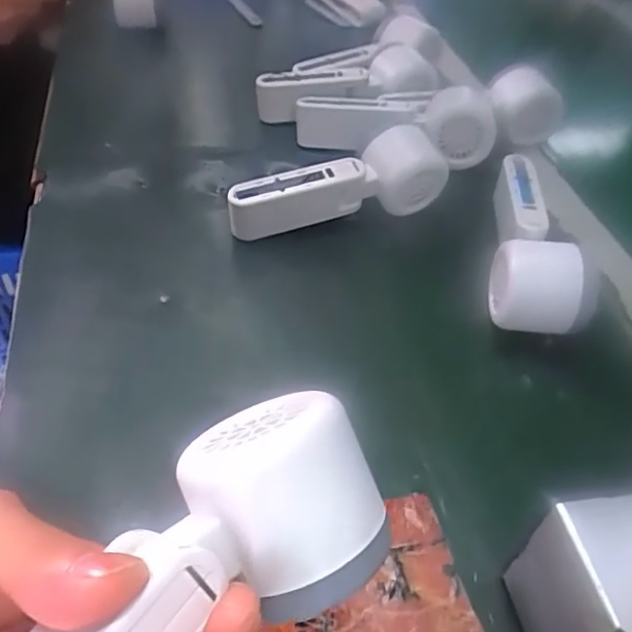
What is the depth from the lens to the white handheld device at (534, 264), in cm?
42.2
